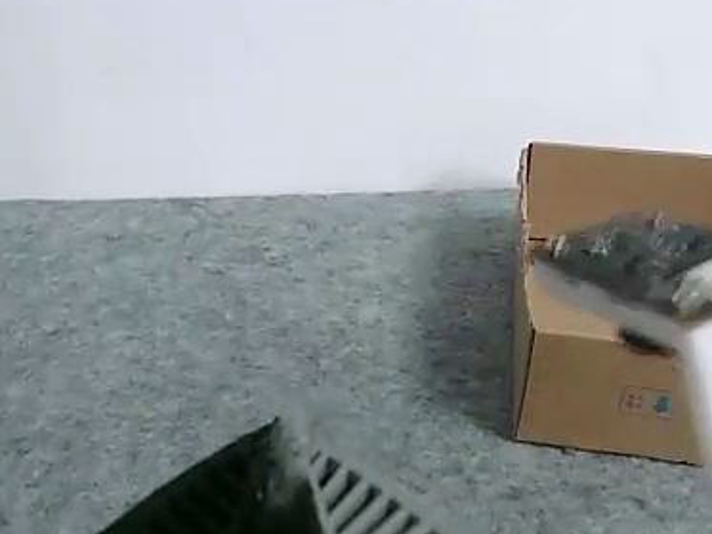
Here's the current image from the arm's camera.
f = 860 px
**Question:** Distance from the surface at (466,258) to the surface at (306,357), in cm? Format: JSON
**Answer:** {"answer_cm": 11}

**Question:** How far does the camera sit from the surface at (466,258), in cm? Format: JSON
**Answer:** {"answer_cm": 42}

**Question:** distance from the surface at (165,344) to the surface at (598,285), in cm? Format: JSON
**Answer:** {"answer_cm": 23}

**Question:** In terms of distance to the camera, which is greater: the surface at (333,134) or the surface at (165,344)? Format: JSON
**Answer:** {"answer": "surface at (333,134)"}

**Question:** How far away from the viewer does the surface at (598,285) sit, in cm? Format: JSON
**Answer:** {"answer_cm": 16}

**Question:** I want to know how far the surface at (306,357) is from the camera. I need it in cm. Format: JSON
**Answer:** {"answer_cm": 35}

